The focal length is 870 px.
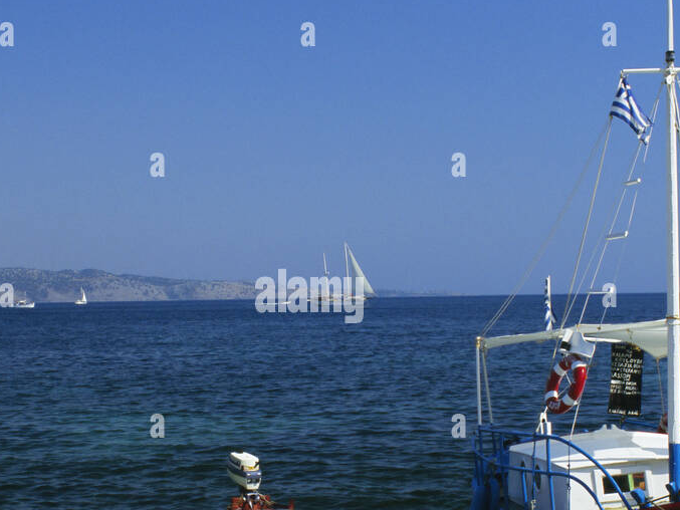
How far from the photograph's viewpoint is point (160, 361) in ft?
254

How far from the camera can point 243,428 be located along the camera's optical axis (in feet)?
125

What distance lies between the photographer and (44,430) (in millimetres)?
37750

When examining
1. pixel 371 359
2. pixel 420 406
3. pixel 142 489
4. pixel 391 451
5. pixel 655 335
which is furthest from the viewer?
pixel 371 359

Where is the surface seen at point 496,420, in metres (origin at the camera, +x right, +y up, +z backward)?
(7.33, -7.76, -40.61)

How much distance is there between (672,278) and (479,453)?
6.04 meters

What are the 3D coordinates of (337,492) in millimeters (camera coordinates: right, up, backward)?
(-57, -7208, -25947)

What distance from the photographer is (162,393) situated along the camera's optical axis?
5250 centimetres

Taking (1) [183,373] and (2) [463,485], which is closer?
(2) [463,485]

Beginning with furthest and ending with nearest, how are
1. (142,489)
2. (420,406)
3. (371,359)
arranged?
1. (371,359)
2. (420,406)
3. (142,489)

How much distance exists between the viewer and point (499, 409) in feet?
143

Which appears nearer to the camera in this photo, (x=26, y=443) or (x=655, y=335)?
(x=655, y=335)

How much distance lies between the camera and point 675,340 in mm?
16069

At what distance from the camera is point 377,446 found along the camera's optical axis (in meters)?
33.3

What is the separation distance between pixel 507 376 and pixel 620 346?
133 feet

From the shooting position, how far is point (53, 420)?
4080cm

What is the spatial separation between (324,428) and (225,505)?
1302cm

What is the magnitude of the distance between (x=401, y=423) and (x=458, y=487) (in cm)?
1238

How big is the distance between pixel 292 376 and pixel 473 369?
47.2 ft

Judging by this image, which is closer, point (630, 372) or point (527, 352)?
point (630, 372)

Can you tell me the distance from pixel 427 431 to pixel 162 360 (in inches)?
1836

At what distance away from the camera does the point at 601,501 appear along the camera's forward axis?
1671cm

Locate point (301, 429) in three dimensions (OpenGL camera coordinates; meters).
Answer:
(-1.67, -7.61, -37.54)
